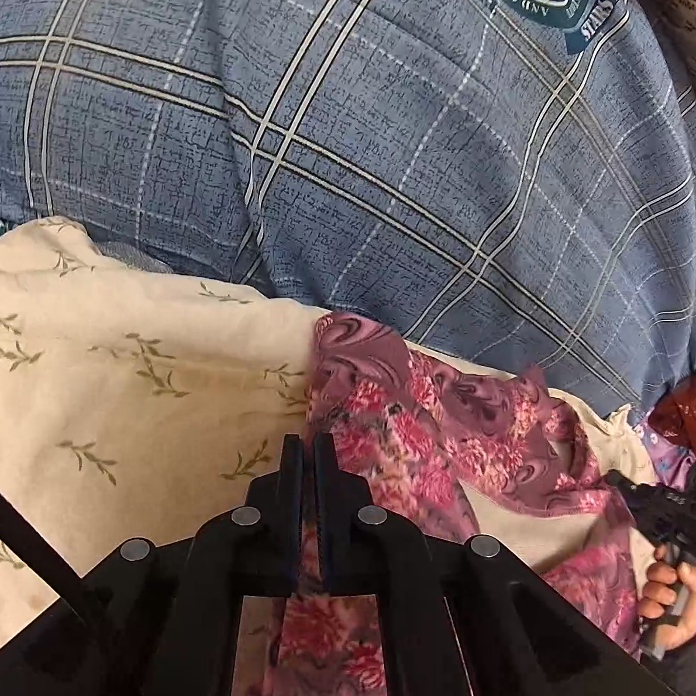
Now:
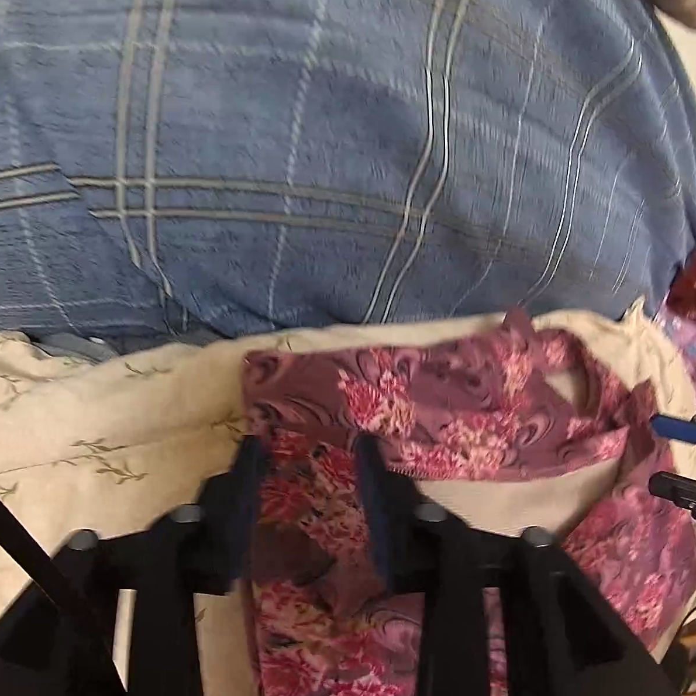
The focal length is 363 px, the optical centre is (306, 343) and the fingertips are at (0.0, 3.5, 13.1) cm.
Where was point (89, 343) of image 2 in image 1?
[152, 260]
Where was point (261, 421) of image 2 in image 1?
[341, 368]
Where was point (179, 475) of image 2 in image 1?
[217, 407]
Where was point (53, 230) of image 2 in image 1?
[181, 135]
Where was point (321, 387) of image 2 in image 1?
[396, 357]
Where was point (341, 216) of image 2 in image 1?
[426, 232]
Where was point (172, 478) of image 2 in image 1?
[209, 408]
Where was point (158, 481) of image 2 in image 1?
[194, 406]
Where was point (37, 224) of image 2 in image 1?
[168, 122]
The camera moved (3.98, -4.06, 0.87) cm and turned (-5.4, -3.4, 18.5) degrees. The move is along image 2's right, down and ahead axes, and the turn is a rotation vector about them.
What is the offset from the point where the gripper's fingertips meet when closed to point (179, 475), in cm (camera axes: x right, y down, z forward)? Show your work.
In image 1: (217, 407)
Lens distortion: too large to triangulate
Depth by eye ≈ 15.6 cm
Right of the camera ≈ -6.0 cm
Down from the camera ≈ 6.2 cm
Offset = (right, down, depth) - fingertips = (-6.0, 6.2, 15.6) - (0.0, 3.5, 13.1) = (-6.0, 2.7, 2.5) cm
Would closing now pinch that exact spot? no
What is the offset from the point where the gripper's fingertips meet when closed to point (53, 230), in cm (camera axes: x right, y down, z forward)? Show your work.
In image 1: (181, 135)
Lens distortion: large, but it has little effect on this depth
With the camera's turn undone = (181, 135) rotated by (5.4, 3.4, -18.5) degrees = (132, 143)
Parallax in y = 143 - 230 = -87 px
Pixels from centre = 143 - 343 = -200 px
Depth = (focal length * move down - pixels from centre * move ahead) / parallax = (363 * (-4.06) - (-200) * 0.87) / (-87) = (-1473.78 - (-174)) / (-87) = -1299.78 / (-87) = 14.9 cm
Right of the camera ≈ -13.3 cm
Down from the camera ≈ -5.9 cm
Offset = (right, down, depth) - fingertips = (-13.3, -5.9, 14.9) - (0.0, 3.5, 13.1) = (-13.3, -9.4, 1.8) cm
Would closing now pinch that exact spot? no
